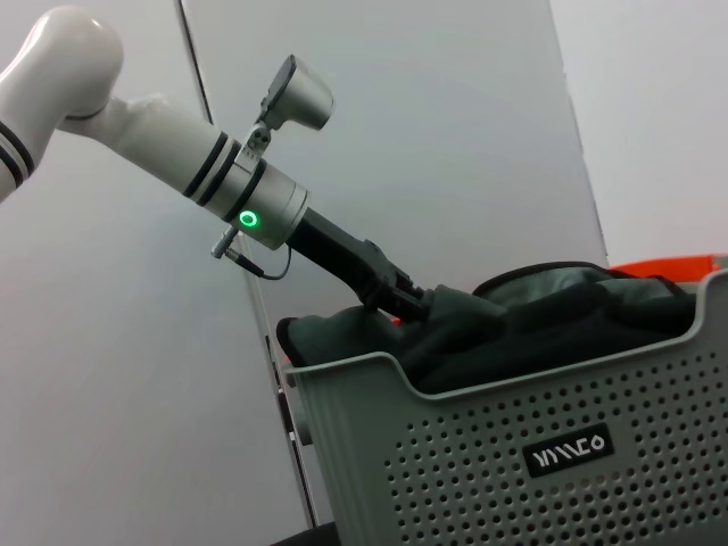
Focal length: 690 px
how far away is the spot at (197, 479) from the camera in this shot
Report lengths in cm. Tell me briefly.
Roughly 69.9 cm.

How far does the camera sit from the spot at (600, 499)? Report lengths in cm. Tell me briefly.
The spot at (600, 499) sits about 45.8 cm away.

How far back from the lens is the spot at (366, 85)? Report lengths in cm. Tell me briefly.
The camera is 74.1 cm from the spot at (366, 85).

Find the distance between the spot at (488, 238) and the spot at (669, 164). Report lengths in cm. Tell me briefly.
~19.6 cm

